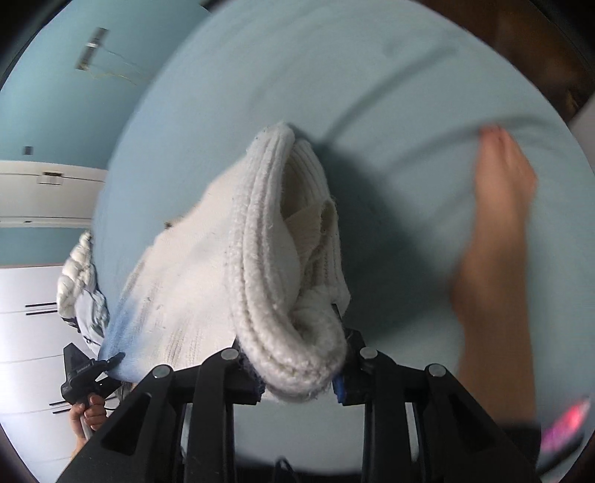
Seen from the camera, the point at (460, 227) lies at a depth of 0.192 m.
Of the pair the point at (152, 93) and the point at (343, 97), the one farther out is the point at (152, 93).
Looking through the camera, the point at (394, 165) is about 0.224 m away.
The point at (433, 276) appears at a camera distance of 0.205 m.
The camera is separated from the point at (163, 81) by 0.508 m.
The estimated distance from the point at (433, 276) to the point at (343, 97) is 0.244 m.
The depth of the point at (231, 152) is 0.313 m.
